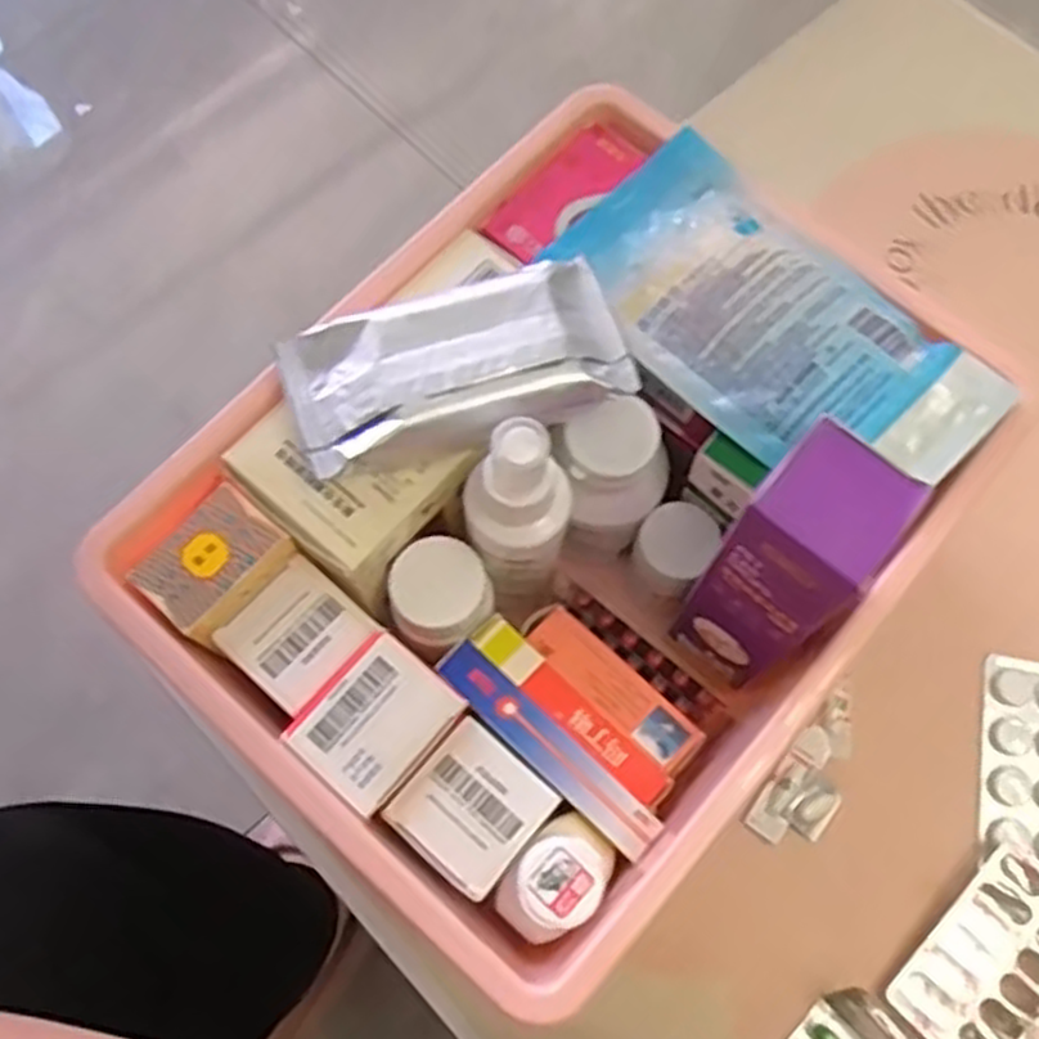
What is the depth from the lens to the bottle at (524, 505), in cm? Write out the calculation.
Opposite edges: (548, 431), (497, 604)
Actual span parallel to the image plane ≈ 7.2 cm
Span in the image = √((548 - 497)² + (604 - 431)²) = 180 px
Focal length ≈ 940 px
Depth = focal length × actual span / span in the image = 940 × 7.2 / 180 = 37.6 cm
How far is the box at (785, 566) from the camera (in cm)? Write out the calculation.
Opposite edges: (878, 454), (717, 664)
Actual span parallel to the image plane ≈ 9.6 cm
Span in the image = √((878 - 717)² + (664 - 454)²) = 265 px
Depth = focal length × actual span / span in the image = 940 × 9.6 / 265 = 34.1 cm
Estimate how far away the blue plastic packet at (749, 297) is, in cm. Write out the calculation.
Opposite edges: (608, 194), (891, 430)
Actual span parallel to the image plane ≈ 14.7 cm
Span in the image = √((891 - 608)² + (430 - 194)²) = 368 px
Depth = focal length × actual span / span in the image = 940 × 14.7 / 368 = 37.5 cm
